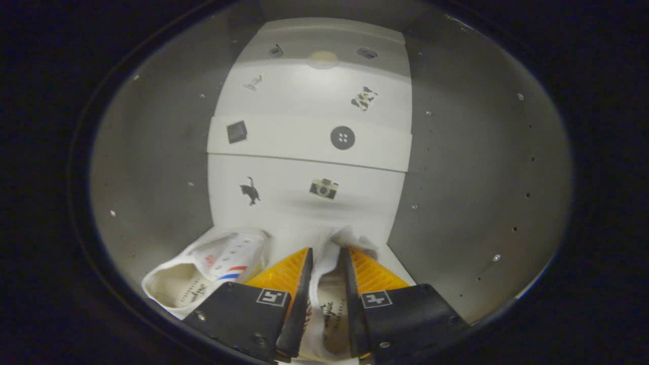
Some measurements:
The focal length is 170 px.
what is distance of the spot at (372, 201) to the camera
Report lengths in centimeters.
About 26.6 cm from the camera.
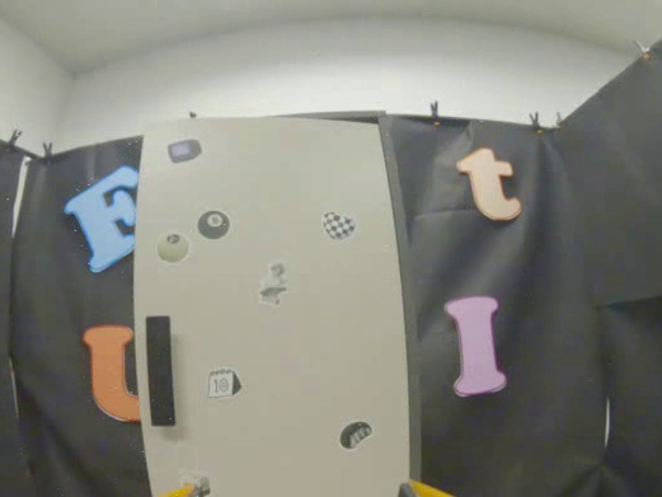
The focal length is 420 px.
what is distance of the spot at (103, 336) to the camera
Report lengths in centimeters.
About 100.7 cm from the camera.
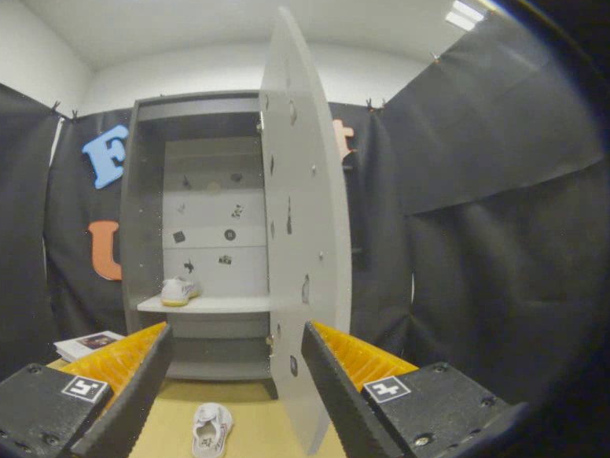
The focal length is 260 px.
what is distance of the grey shoe cabinet @ (141, 200) to the camera
Report lengths in centimeters.
About 57.9 cm from the camera.
